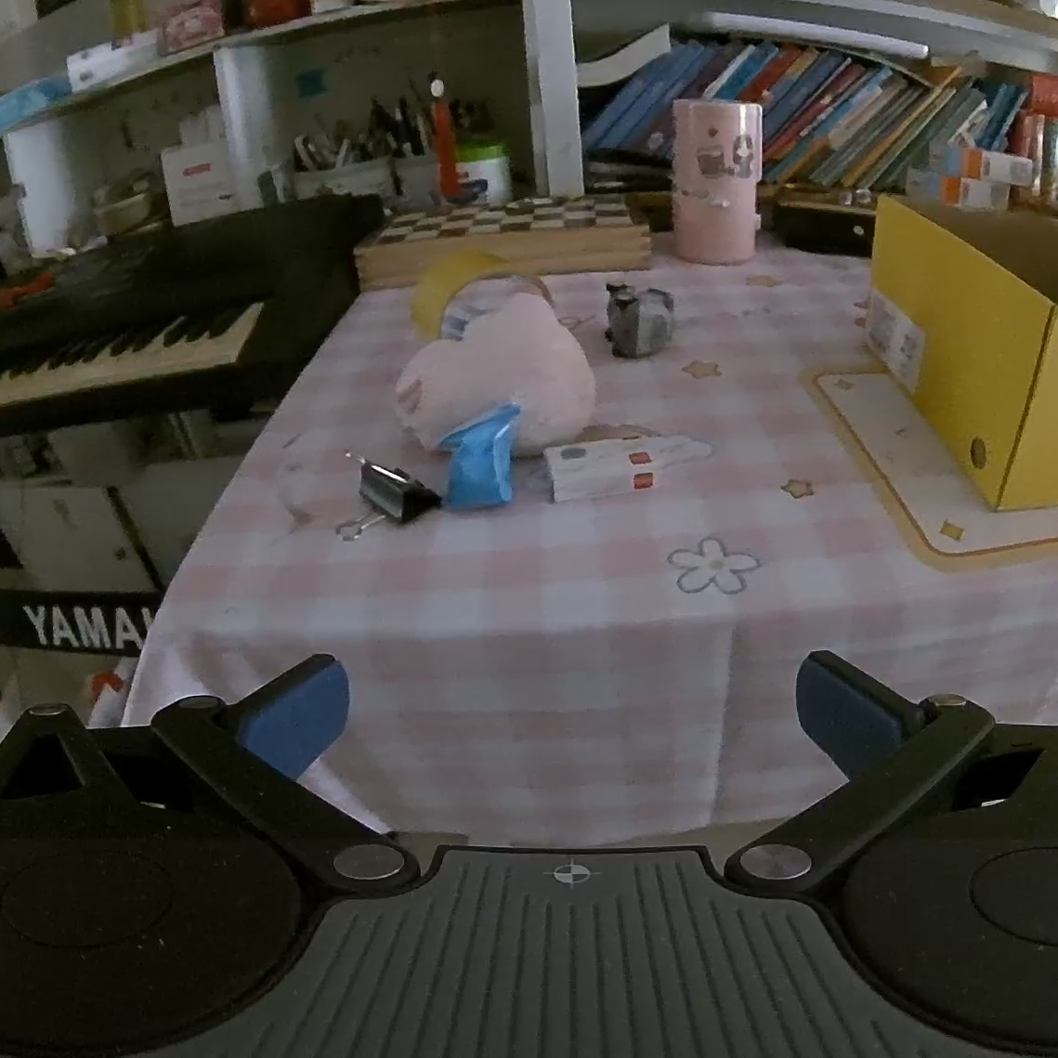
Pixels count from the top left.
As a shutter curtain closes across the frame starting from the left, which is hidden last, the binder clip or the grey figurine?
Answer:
the grey figurine
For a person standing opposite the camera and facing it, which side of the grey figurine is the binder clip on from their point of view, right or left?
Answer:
right
